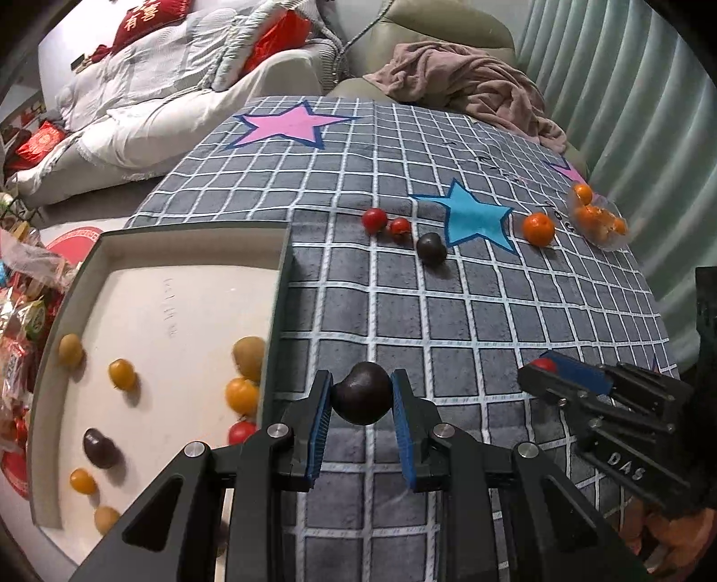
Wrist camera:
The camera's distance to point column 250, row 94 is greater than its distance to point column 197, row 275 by 490 mm.
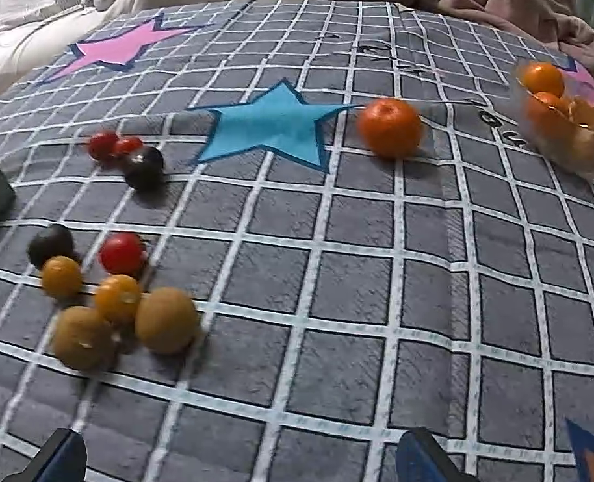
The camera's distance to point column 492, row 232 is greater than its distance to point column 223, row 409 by 60 mm.
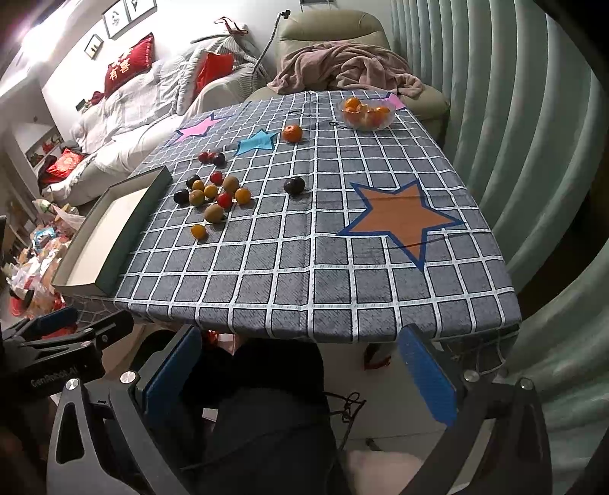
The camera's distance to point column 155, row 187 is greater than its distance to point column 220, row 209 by 70 mm.
